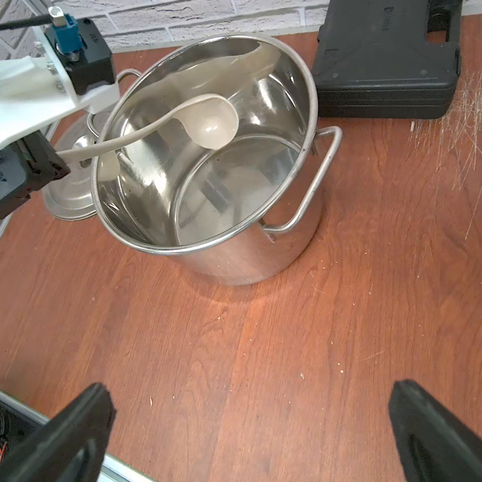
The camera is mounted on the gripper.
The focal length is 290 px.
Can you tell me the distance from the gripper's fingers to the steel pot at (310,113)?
9.6 inches

